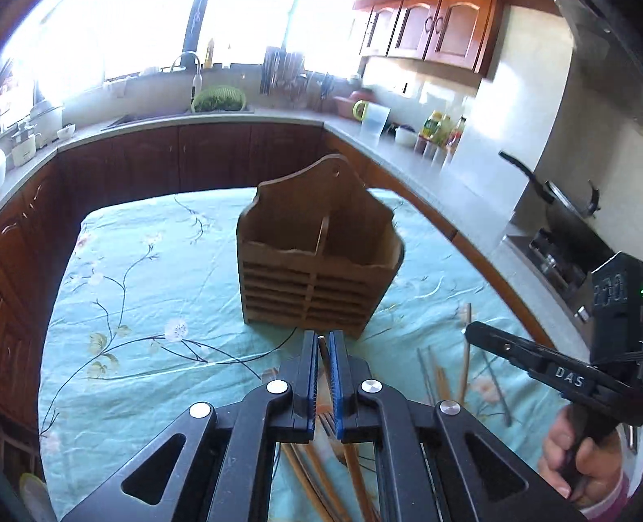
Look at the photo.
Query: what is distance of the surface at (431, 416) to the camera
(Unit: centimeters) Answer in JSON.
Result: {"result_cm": 6.3}
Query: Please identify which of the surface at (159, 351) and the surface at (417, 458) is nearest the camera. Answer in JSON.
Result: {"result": "surface at (417, 458)"}
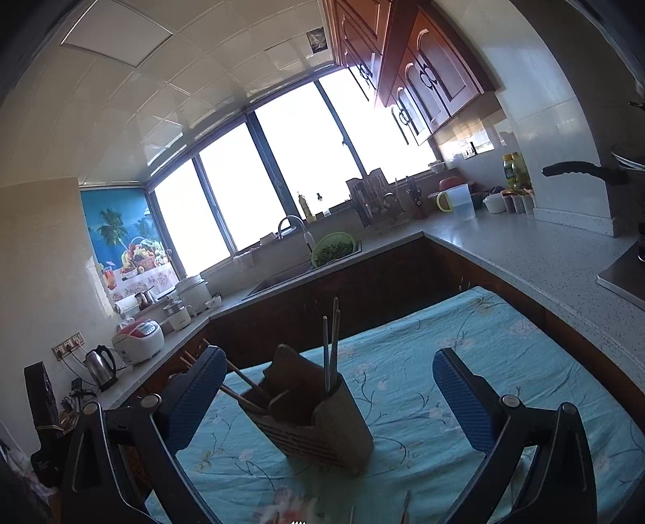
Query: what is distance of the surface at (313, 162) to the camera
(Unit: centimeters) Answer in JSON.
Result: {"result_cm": 188.0}
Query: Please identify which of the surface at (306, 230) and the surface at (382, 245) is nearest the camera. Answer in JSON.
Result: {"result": "surface at (382, 245)"}
